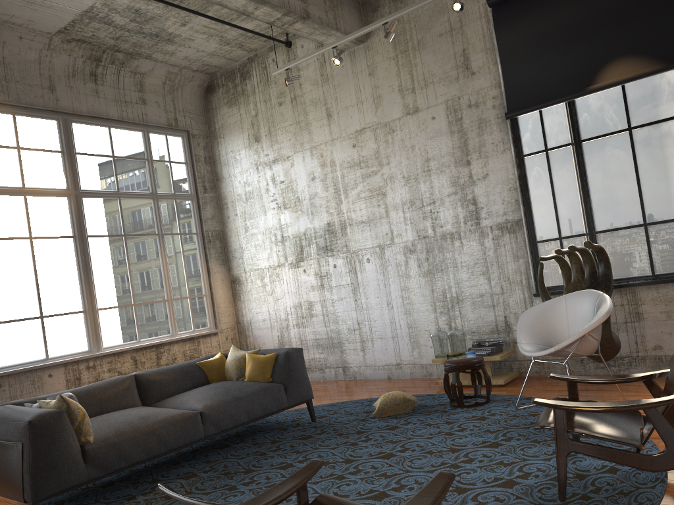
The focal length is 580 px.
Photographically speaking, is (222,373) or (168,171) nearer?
(222,373)

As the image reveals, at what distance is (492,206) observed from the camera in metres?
7.11

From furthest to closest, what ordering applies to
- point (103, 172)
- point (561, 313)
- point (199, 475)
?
point (103, 172), point (561, 313), point (199, 475)

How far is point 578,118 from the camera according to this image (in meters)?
6.53

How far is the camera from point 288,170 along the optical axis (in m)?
9.06

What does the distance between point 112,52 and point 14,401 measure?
5.61m

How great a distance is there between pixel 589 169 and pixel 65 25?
22.1 feet

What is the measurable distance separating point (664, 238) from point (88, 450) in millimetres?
5815

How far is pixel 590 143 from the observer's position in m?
6.48

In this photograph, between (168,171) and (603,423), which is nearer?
(603,423)

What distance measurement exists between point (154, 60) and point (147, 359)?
15.0ft

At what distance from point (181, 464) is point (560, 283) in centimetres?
458

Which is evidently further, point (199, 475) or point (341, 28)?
point (341, 28)

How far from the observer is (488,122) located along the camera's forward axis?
7058mm

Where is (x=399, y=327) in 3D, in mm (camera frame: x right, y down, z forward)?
(866, 770, 8034)

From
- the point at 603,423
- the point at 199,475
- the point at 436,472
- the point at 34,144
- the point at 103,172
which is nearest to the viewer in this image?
the point at 603,423

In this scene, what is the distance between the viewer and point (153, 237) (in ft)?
29.6

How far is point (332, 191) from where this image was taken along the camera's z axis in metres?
8.57

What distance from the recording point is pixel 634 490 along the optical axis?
3.34 metres

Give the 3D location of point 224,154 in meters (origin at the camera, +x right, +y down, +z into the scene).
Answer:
(-1.92, -1.98, 9.91)

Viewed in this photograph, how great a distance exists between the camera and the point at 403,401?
6005mm

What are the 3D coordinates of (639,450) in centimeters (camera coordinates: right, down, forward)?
(168, 100, 325)

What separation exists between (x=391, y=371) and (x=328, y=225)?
7.59 ft
